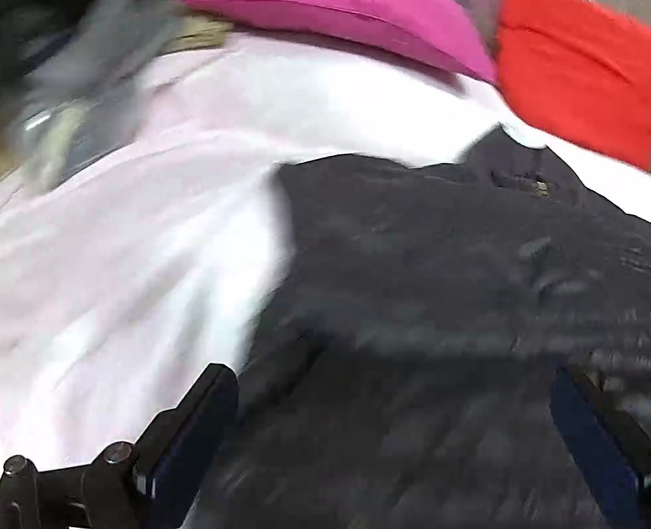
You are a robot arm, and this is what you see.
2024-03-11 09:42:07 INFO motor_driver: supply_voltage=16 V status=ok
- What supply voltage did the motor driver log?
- The motor driver logged a supply voltage of 16 V.
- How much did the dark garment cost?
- I can't tell its price from the photo.
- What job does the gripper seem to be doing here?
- Handling or folding a dark garment
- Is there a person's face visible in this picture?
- No, there is no face in view.
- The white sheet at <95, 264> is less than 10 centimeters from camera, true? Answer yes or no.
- no
